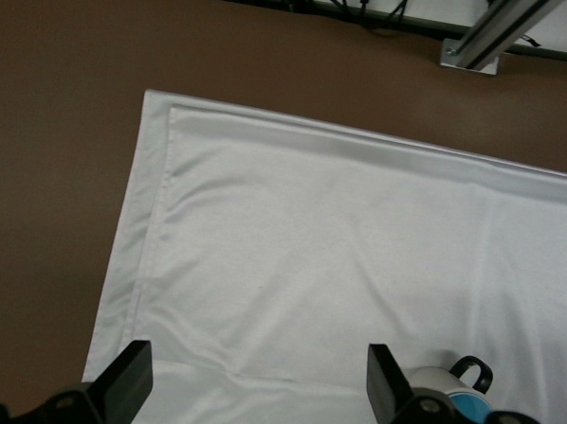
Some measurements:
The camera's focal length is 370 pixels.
Q1. How much distance separates the camera from the cup @ 472,405? Roughly is fine. Answer in a sentence.
A1. It's roughly 39 cm from the lens.

Q2. Depth comparison between the spot at 446,41 and the mug @ 430,379: which is farther? Answer in a sentence.
A2. The spot at 446,41 lies farther out.

Q3. How far from the camera would you say the spot at 563,157 is? Roughly is fine. Answer in a sentence.
A3. I'd estimate 52 cm.

Q4. From this vantage point, how far off is the spot at 20,396? Roughly is fine. Tell me briefly.
A4. About 49 cm.

Q5. the depth at the spot at 484,241? Roughly is fine. Tell me briefly.
A5. Close to 51 cm.

Q6. distance from camera to the spot at 161,261? Roughly is fine. Tell me briefly.
A6. Depth: 51 cm.

